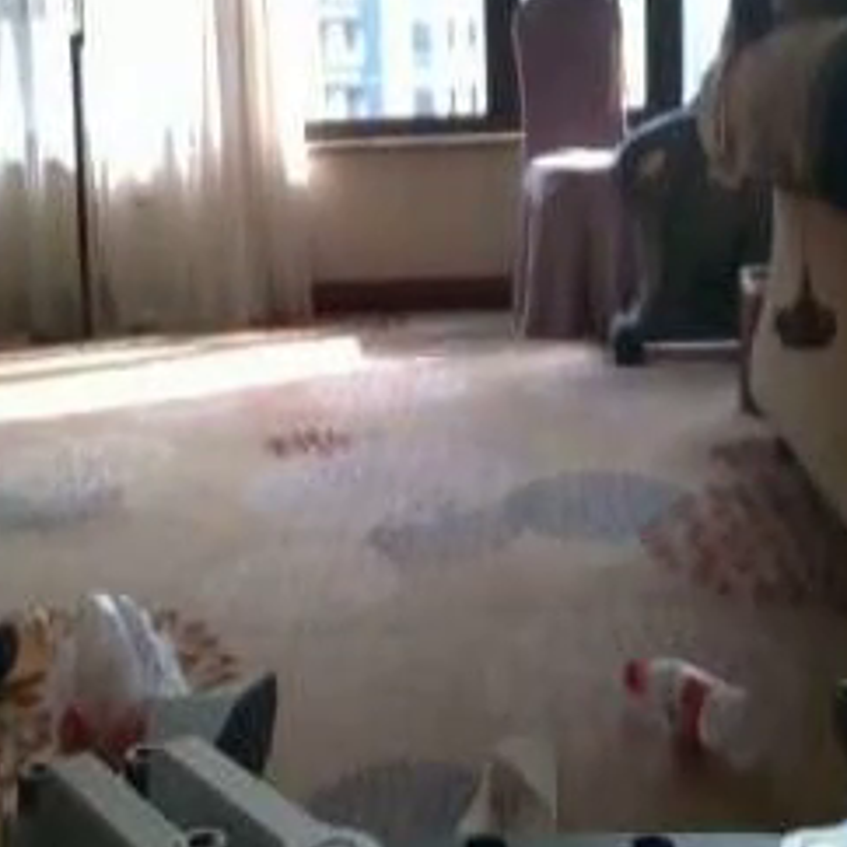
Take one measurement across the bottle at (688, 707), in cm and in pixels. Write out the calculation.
Physical span ≈ 18.3 cm
Edges: (624, 675), (755, 741)
Span in pixels = sqrt((755 - 624)^2 + (741 - 675)^2) = 147 px
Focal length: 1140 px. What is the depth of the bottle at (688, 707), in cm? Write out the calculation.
Depth = focal length * physical span / span in pixels = 1140 * 18.3 / 147 = 141.9 cm
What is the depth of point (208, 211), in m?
4.033
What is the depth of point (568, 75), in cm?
401.3
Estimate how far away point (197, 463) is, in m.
2.517
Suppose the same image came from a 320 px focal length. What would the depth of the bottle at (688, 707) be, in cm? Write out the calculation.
Depth = focal length * physical span / span in pixels = 320 * 18.3 / 147 = 39.8 cm
